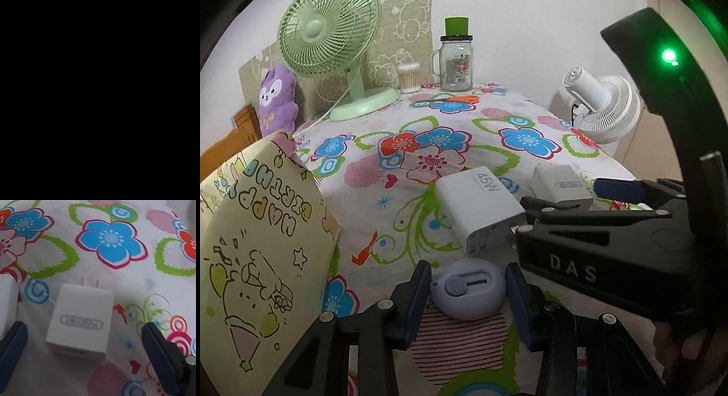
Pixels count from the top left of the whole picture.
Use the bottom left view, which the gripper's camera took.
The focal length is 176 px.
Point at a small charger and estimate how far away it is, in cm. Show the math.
Location: (80, 320)
Edge pixels: (52, 316), (110, 327)
Size in the image = √((110 - 52)² + (327 - 316)²) = 59 px
True size ≈ 3.7 cm
Depth = focal length × true size / size in the image = 176 × 3.7 / 59 = 11.0 cm
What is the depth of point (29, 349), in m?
0.116
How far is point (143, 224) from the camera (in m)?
0.218
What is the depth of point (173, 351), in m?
0.075
